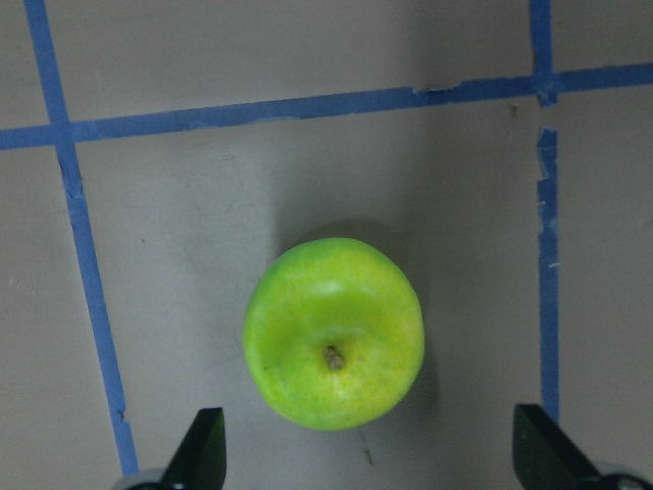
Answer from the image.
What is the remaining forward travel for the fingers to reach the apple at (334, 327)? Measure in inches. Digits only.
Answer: 1.2
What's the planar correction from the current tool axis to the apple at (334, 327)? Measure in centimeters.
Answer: 1.1 left, 2.2 up
